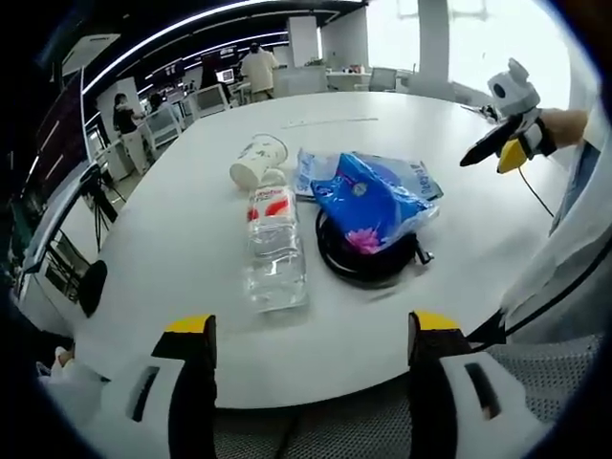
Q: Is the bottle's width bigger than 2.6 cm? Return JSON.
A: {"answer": true}
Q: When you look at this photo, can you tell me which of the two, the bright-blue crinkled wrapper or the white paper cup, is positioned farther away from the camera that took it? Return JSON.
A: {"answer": "white paper cup"}
